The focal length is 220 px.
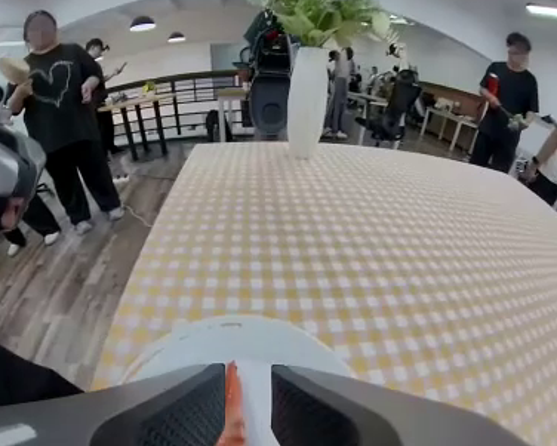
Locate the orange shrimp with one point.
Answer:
[230, 421]

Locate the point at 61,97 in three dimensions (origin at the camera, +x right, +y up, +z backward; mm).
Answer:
(-1168, 759, -846)

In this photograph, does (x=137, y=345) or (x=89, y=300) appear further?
(x=89, y=300)

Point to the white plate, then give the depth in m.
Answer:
(221, 341), 0.134 m

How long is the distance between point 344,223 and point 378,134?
9.408ft

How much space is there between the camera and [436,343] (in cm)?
15.2

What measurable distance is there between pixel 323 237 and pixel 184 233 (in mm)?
158

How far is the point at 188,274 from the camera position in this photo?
189 mm

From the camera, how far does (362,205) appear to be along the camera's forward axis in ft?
1.081

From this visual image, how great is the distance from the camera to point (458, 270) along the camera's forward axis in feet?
0.751

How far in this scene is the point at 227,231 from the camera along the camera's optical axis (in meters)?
0.247

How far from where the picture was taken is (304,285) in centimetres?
19.3

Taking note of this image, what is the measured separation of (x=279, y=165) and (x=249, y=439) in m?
0.417

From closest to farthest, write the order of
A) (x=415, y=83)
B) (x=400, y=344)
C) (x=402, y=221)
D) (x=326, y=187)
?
(x=400, y=344)
(x=402, y=221)
(x=326, y=187)
(x=415, y=83)

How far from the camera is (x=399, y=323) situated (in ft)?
0.545

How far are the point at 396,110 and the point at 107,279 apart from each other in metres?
3.153

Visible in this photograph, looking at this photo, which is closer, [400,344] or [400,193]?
[400,344]

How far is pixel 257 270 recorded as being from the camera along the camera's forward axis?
0.664ft

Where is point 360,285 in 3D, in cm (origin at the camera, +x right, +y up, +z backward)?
(7.7, -5.6, -19.9)
